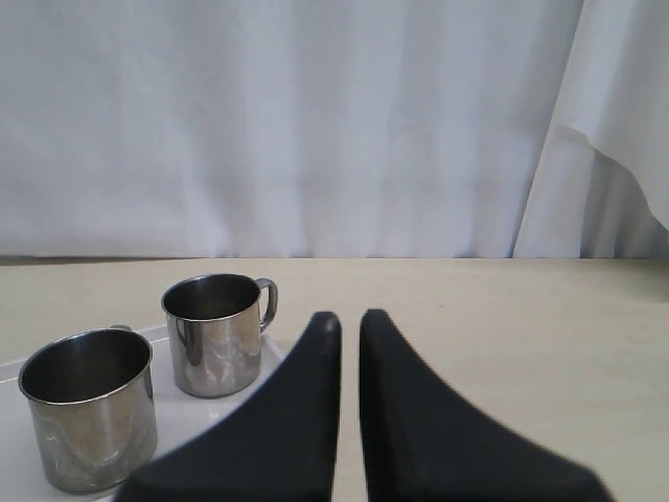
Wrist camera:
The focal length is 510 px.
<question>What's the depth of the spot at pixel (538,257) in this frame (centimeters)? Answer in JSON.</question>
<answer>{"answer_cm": 76.3}</answer>
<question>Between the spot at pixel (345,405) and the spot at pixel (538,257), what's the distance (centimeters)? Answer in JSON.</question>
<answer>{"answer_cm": 44.7}</answer>
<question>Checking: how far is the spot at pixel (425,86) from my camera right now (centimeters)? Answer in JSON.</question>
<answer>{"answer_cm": 64.5}</answer>
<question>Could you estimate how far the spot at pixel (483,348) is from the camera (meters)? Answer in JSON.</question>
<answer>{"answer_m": 0.533}</answer>
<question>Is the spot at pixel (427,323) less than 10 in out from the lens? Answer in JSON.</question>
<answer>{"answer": false}</answer>
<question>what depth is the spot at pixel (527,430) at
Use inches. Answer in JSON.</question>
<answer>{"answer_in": 16.7}</answer>
